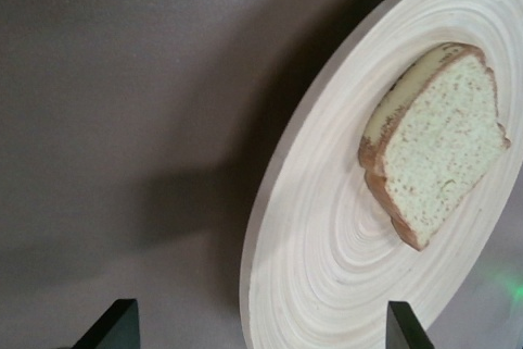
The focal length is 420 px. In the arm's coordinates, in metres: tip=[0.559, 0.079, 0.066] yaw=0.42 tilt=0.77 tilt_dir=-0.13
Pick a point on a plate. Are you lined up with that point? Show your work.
Plate: pixel (324, 257)
Going straight down, the gripper lands at: (177, 242)
Error right in the picture ~ 0.091 m
Error up in the picture ~ -0.047 m
Picture right, in the arm's axes = (cos(yaw), sin(yaw)) = (cos(0.42), sin(0.42)) = (0.913, 0.408)
Picture up, in the arm's axes = (-sin(yaw), cos(yaw)) = (-0.408, 0.913)
Move = error right * picture right + error up * picture up = 0.091 * (0.913, 0.408) + (-0.047) * (-0.408, 0.913) = (0.102, -0.006) m
Goal = tip + move = (0.559, 0.079) + (0.102, -0.006) = (0.661, 0.073) m
Distance to move = sqrt(0.102**2 + (-0.006)**2) = 0.102 m
Lined up (within 0.02 m)? 0.102 >= 0.02, so no
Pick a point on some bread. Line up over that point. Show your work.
Bread: pixel (433, 137)
Going straight down, the gripper lands at: (177, 242)
Error right in the picture ~ 0.162 m
Error up in the picture ~ 0.025 m
Picture right, in the arm's axes = (cos(yaw), sin(yaw)) = (cos(0.42), sin(0.42)) = (0.913, 0.408)
Picture up, in the arm's axes = (-sin(yaw), cos(yaw)) = (-0.408, 0.913)
Move = error right * picture right + error up * picture up = 0.162 * (0.913, 0.408) + 0.025 * (-0.408, 0.913) = (0.138, 0.089) m
Goal = tip + move = (0.559, 0.079) + (0.138, 0.089) = (0.697, 0.168) m
Distance to move = sqrt(0.138**2 + 0.089**2) = 0.164 m
Lined up before the move (within 0.02 m)? 0.164 >= 0.02, so no
